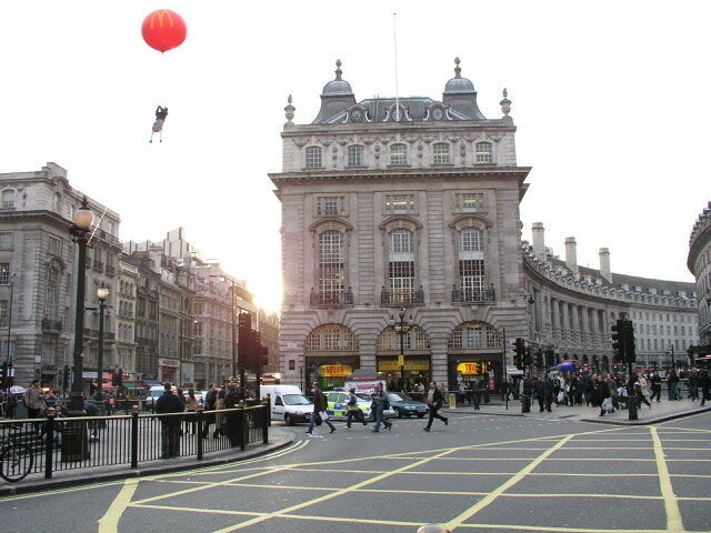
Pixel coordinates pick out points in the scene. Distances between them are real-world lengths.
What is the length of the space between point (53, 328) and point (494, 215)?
37659 millimetres

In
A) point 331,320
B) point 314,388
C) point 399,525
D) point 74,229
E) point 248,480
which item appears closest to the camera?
point 399,525

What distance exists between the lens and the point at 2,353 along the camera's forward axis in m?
62.9

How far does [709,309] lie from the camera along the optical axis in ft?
261

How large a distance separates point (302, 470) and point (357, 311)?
4318cm

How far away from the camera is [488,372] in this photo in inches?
2255

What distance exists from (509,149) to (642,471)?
4878cm

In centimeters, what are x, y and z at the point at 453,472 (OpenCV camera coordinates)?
(177, 370, 1395)

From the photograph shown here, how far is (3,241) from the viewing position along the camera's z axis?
6469 cm

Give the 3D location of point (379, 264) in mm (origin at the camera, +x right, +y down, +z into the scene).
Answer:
(1813, -126, 58906)

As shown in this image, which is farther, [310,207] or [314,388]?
[310,207]

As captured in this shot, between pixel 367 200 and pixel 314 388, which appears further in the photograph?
pixel 367 200

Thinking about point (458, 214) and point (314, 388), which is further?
point (458, 214)

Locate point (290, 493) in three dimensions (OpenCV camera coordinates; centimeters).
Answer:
(-98, 344, 1174)

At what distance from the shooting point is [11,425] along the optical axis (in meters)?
12.9

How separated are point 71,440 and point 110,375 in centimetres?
6314

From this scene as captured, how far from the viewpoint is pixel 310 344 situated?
58312 mm

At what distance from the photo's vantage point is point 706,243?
3017 inches

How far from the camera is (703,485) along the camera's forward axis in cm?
1147

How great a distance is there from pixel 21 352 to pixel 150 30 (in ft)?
179

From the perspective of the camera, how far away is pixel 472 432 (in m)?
24.7

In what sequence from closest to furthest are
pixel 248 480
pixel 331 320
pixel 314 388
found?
pixel 248 480, pixel 314 388, pixel 331 320

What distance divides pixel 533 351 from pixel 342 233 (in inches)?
1003
